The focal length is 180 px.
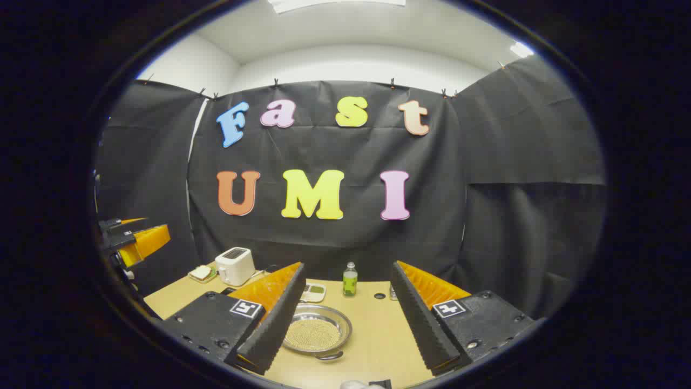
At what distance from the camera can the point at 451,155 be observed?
92.6cm

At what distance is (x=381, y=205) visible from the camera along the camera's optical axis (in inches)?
36.87

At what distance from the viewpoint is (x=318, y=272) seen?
0.924 meters

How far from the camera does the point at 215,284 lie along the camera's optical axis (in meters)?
0.541

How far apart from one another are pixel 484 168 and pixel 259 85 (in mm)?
1797

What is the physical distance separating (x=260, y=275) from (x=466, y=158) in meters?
1.470

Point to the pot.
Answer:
[317,334]

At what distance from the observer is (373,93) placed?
95.2cm

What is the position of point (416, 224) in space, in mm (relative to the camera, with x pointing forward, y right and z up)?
(932, 399, -166)

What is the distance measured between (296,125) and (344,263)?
3.237 ft

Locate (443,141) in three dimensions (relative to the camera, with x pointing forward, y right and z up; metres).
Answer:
(0.933, 0.618, 0.417)

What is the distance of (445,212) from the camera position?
36.47 inches

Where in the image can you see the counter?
(378,335)

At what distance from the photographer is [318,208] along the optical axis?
94.8 cm

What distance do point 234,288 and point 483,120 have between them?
169.6 cm

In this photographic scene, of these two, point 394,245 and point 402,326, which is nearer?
point 402,326

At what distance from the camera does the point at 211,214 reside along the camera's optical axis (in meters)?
0.843

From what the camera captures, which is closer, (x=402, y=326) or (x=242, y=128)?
(x=402, y=326)

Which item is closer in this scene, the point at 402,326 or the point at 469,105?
the point at 402,326
